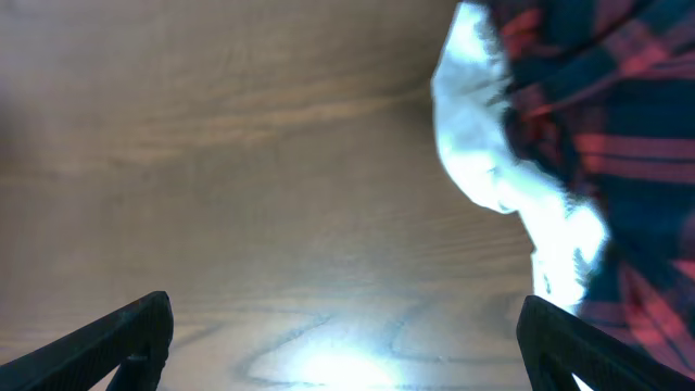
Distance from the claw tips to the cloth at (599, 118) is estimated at 23.9 cm.
